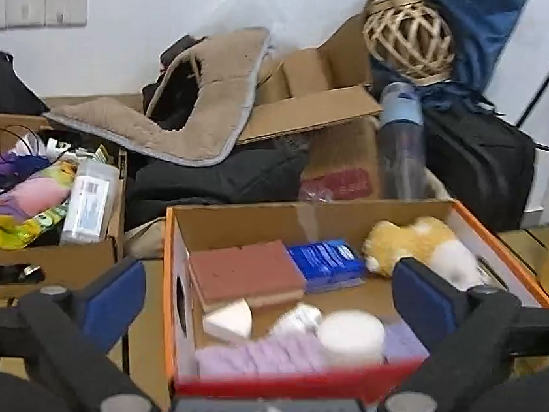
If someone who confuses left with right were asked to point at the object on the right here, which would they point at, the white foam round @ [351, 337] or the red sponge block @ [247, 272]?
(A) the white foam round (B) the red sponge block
B
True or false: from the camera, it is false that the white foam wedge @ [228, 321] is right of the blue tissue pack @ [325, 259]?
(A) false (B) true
B
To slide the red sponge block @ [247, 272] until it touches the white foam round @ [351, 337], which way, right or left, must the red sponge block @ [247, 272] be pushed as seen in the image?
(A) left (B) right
B
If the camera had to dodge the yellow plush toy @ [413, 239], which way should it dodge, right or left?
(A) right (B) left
B
